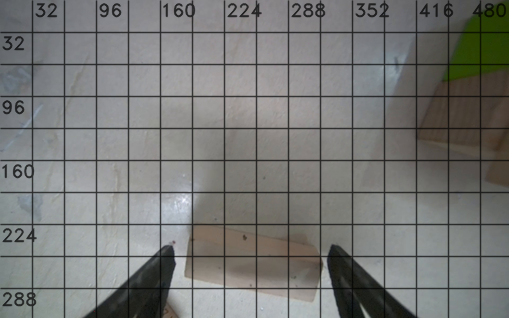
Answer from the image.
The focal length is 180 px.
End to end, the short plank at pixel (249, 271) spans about 7.3 cm.
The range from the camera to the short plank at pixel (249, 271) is 9.6 cm.
